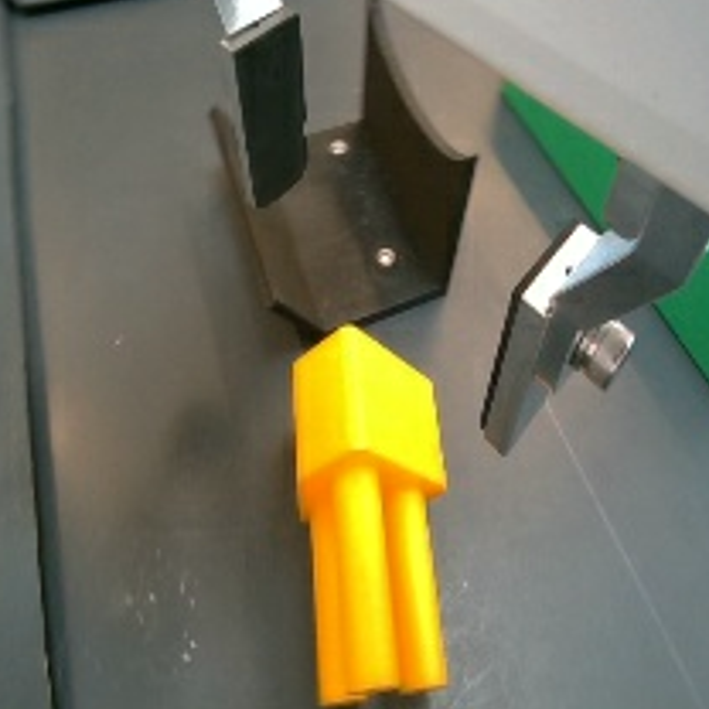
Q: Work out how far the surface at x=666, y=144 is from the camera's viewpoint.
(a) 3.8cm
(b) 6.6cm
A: (b) 6.6cm
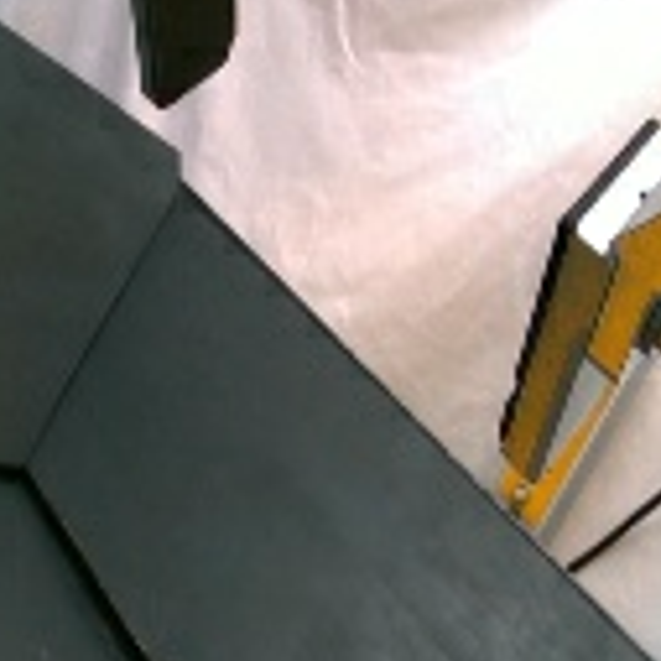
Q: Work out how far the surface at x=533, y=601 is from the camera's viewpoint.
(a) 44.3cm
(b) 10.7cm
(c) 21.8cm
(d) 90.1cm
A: (a) 44.3cm
